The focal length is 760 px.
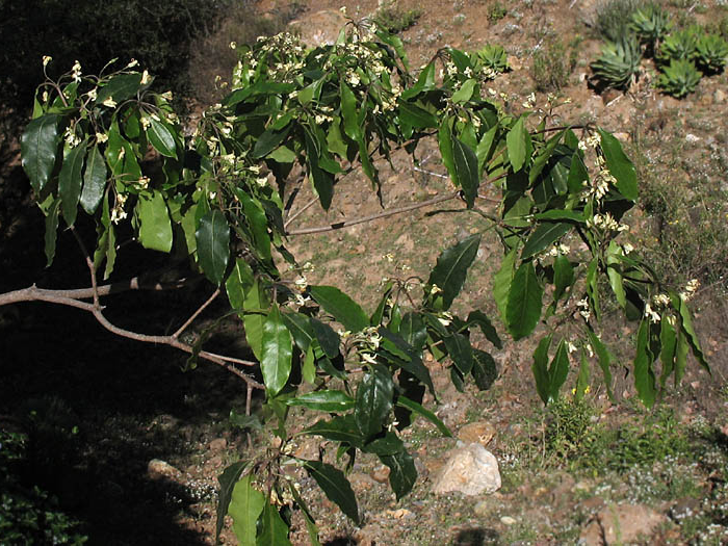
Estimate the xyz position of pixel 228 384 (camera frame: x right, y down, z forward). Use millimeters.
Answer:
(-1158, 950, 6502)

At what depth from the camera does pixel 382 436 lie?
4.52 ft

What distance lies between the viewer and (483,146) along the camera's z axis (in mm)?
1833

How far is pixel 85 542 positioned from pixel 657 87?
6.75 meters

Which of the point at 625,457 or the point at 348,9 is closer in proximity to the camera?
the point at 625,457

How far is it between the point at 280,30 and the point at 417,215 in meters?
4.03

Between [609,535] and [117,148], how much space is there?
3.38m

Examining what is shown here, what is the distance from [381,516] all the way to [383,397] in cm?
344

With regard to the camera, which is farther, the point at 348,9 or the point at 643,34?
the point at 348,9

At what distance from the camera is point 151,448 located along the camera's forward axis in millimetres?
5595

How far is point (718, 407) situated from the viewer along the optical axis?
4.71 m

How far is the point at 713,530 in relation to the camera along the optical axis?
378 centimetres

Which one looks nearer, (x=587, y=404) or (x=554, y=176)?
(x=554, y=176)

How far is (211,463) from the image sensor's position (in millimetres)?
5420

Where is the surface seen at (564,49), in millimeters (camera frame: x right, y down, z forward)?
(2251, -2514, 8573)

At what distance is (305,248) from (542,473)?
158 inches

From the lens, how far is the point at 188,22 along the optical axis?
10294mm

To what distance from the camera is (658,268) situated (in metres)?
5.83

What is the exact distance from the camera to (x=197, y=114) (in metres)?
9.84

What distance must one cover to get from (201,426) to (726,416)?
3685 mm

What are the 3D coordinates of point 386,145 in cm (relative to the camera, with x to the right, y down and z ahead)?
(6, -34, 202)

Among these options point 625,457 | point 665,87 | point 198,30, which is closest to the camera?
point 625,457

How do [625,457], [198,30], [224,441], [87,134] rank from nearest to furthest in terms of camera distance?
1. [87,134]
2. [625,457]
3. [224,441]
4. [198,30]
